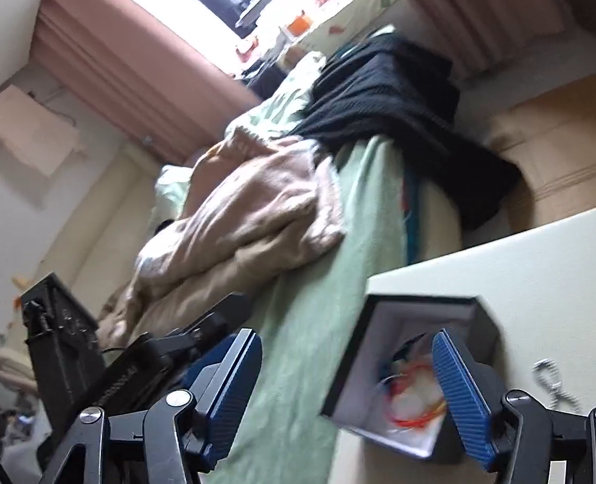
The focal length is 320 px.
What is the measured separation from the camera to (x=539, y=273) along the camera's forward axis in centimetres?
20.9

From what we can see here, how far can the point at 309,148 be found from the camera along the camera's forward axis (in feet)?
2.022

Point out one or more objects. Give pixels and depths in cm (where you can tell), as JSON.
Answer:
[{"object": "silver chain", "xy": [555, 382]}, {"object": "red bracelet", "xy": [410, 393]}, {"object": "box", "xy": [419, 300], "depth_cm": 23.5}]

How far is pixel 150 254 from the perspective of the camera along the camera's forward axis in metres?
0.788

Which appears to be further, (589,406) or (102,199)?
(102,199)

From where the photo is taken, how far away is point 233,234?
0.552 m

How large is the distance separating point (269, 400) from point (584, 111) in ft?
3.829

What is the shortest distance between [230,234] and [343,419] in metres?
0.393

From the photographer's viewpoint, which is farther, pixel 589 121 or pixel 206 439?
pixel 589 121

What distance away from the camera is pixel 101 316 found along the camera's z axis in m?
1.495

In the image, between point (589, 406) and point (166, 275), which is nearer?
point (589, 406)

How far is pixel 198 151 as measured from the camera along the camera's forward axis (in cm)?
209.6

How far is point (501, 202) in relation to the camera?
0.785m

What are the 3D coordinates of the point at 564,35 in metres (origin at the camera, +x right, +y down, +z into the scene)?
(1.141, -0.966, 0.852)

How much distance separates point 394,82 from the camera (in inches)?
28.79

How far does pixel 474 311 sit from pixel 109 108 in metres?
2.490

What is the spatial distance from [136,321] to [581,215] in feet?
3.762

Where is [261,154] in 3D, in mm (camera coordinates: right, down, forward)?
(-81, -187, 672)
